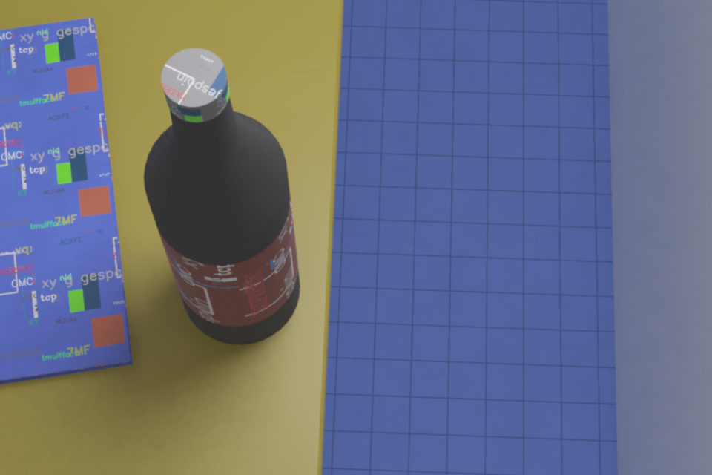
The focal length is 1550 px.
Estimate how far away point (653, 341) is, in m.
1.698
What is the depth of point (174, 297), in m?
0.992
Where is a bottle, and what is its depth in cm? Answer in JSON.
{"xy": [222, 206], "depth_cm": 78.9}
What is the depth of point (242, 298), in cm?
89.7
